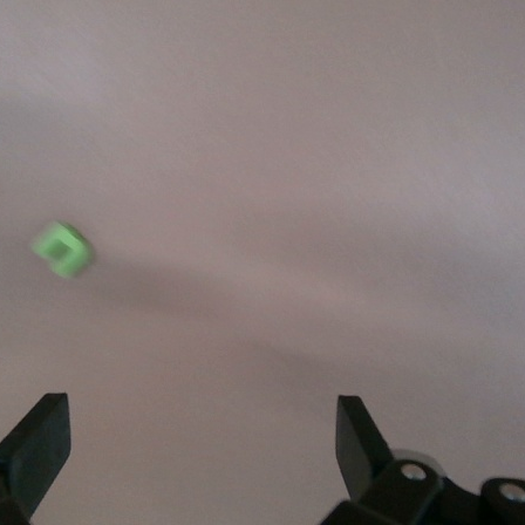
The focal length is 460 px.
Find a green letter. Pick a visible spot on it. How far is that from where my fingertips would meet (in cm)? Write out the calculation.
Where the fingertips would meet: at (202, 420), depth ≈ 16.4 cm
Green letter: at (62, 250), depth ≈ 26.7 cm
Ahead = object depth − fingertip depth = 26.7 − 16.4 = 10.3 cm
Right of the fingertips ≈ -8.9 cm
Down from the fingertips ≈ -6.1 cm
Straight-line distance = √(ahead² + right² + down²) = √(10.3² + (-8.9)² + (-6.1)²) = 14.9 cm
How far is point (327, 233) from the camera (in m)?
0.267
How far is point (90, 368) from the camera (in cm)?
28.7
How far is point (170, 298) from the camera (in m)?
0.277
